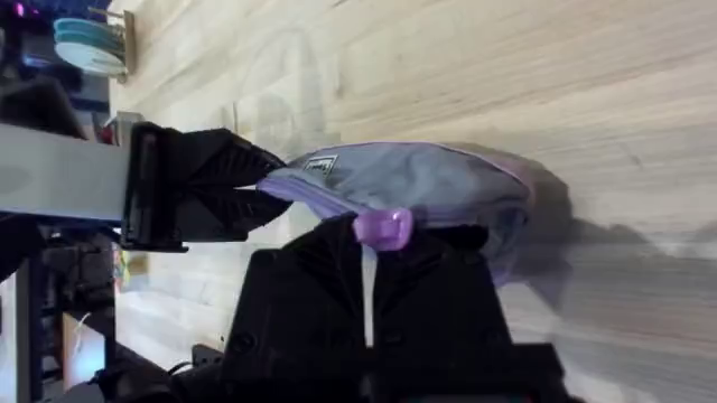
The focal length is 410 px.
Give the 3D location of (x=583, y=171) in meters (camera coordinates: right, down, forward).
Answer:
(0.128, -0.014, 0.239)

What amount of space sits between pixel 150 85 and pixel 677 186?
31.70 inches

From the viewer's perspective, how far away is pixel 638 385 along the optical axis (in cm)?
22.1

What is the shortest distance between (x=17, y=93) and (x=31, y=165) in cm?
7.3

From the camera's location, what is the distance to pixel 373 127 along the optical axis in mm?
359

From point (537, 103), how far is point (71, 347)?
1.96m

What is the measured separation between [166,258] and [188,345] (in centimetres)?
15.8

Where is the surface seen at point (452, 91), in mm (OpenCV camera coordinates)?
(65, -77, 302)

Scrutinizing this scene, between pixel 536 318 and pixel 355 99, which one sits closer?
pixel 536 318

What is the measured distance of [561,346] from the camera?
0.818 feet

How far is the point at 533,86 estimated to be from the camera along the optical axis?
0.851ft

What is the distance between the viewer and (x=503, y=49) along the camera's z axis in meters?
0.27

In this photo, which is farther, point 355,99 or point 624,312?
point 355,99

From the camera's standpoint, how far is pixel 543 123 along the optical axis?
0.26m

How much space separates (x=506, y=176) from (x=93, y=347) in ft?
5.25

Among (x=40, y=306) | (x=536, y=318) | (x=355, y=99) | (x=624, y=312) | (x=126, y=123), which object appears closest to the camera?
(x=624, y=312)

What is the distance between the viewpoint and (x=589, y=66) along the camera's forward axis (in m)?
0.24

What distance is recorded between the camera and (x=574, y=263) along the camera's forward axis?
0.798 ft

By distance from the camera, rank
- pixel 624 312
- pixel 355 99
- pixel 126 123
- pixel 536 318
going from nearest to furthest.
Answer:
1. pixel 624 312
2. pixel 536 318
3. pixel 355 99
4. pixel 126 123

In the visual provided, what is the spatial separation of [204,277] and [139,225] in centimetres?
31.7

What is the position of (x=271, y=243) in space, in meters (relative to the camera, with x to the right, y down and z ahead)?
(-0.106, 0.056, 0.476)

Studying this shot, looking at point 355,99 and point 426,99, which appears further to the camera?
point 355,99

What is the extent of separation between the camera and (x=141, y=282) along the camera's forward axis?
79.8 cm
